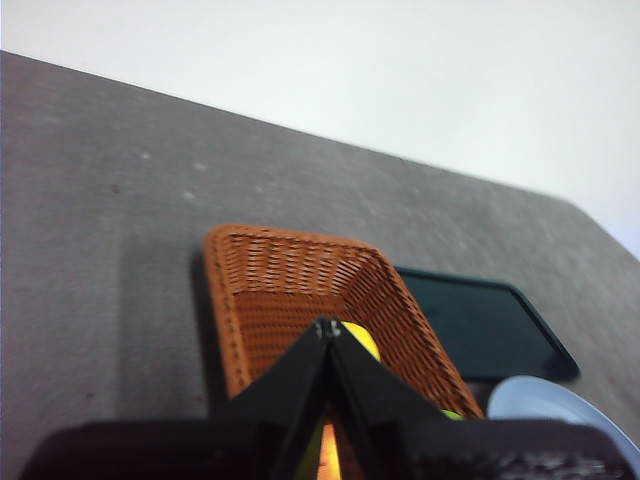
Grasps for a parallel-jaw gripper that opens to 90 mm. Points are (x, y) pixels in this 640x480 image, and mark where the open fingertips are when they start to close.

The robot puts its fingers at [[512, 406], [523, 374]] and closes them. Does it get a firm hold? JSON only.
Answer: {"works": false, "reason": "slips"}

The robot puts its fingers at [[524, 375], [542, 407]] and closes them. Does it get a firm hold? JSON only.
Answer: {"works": true}

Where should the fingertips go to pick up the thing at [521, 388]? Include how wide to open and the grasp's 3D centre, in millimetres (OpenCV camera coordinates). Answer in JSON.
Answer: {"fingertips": [[532, 375], [552, 412]], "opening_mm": 47, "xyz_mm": [233, 166, 496]}

